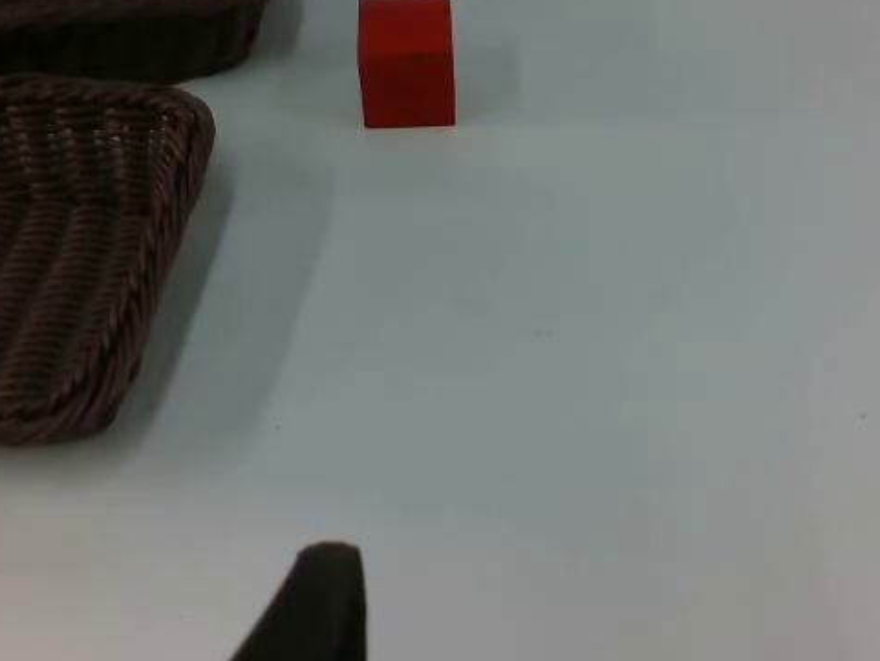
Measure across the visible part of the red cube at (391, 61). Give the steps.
Actual span ~ 4.7 cm
Opposite edges: (359, 63), (452, 59)
Span in the image = sqrt((452 - 359)**2 + (63 - 59)**2) = 93 px
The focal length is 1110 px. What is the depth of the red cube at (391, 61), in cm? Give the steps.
Depth = focal length * actual span / span in the image = 1110 * 4.7 / 93 = 56.1 cm
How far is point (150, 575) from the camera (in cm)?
43.3
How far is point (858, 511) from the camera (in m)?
0.433
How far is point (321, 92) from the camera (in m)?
0.615
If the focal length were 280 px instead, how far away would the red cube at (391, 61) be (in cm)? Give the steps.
Depth = focal length * actual span / span in the image = 280 * 4.7 / 93 = 14.2 cm
